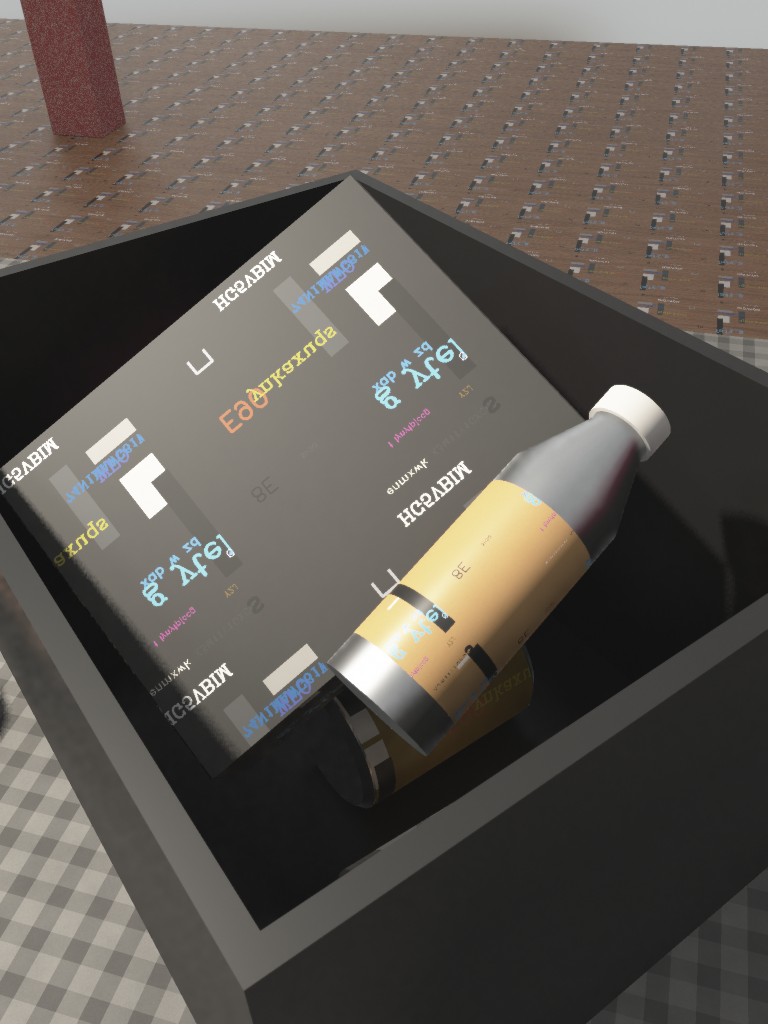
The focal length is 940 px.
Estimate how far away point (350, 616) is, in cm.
39.4
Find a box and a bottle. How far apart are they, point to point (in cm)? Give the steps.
Box: at (278, 470), depth ≈ 41.0 cm
Bottle: at (499, 571), depth ≈ 33.4 cm
Offset in the image plane ≈ 9.6 cm
Depth offset = 41.0 - 33.4 = 7.6 cm
Distance = √(offset in the image plane² + depth offset²) = √(9.6² + 7.6²) = 12.2 cm
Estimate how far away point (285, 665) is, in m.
0.393
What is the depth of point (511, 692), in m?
0.482
